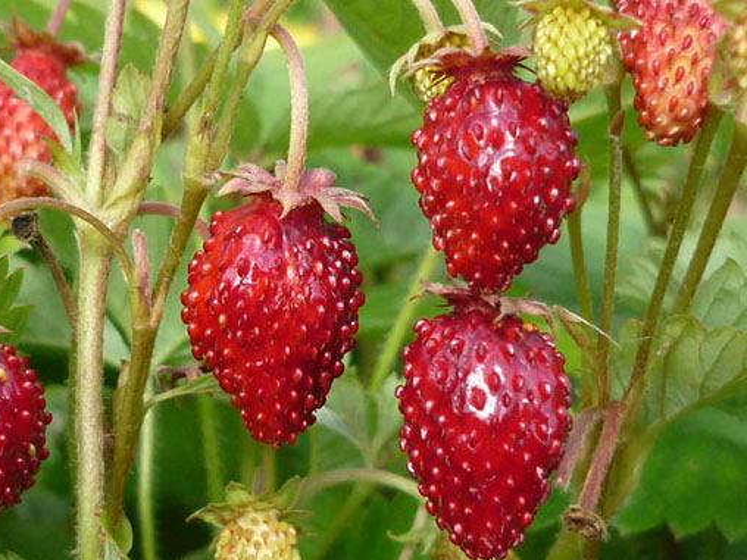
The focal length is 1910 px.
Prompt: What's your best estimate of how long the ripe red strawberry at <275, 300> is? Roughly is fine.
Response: About 2 centimeters

